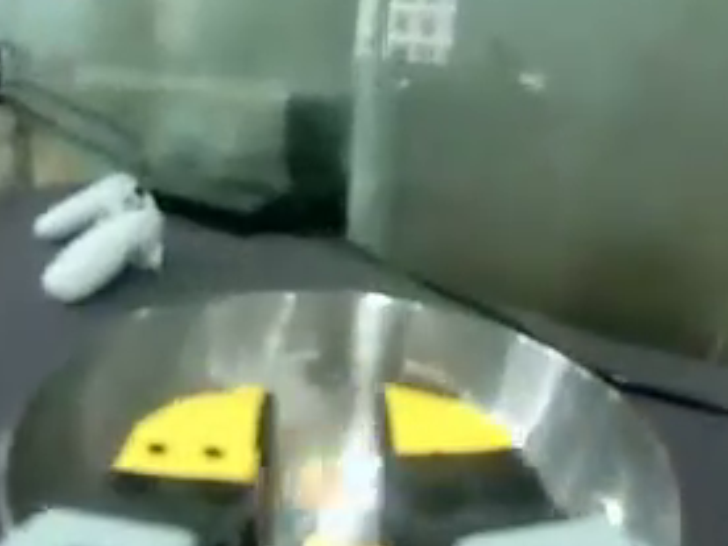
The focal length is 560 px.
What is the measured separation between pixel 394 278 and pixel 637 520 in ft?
1.24

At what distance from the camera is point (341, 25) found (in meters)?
0.55

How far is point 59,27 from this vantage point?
100.6 centimetres

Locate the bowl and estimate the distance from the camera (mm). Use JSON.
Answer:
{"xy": [578, 420], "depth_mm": 199}

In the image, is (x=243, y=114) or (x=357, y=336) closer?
(x=357, y=336)

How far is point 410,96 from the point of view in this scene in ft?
1.72

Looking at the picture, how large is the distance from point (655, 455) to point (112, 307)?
1.184ft

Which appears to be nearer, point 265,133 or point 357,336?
point 357,336

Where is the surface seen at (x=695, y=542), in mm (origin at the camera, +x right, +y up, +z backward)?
(163, -147, -219)

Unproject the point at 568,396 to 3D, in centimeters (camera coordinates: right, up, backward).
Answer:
(8.0, -5.3, -20.8)

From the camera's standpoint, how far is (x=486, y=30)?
1.475 feet

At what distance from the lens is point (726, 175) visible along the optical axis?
1.149 ft

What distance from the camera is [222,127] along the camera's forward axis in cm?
71.7

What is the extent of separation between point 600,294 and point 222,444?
0.43 metres

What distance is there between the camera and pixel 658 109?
1.224 feet

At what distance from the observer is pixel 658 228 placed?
400 mm

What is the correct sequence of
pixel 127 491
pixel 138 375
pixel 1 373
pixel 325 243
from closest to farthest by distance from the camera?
pixel 127 491 → pixel 138 375 → pixel 1 373 → pixel 325 243

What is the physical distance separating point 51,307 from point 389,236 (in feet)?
1.15
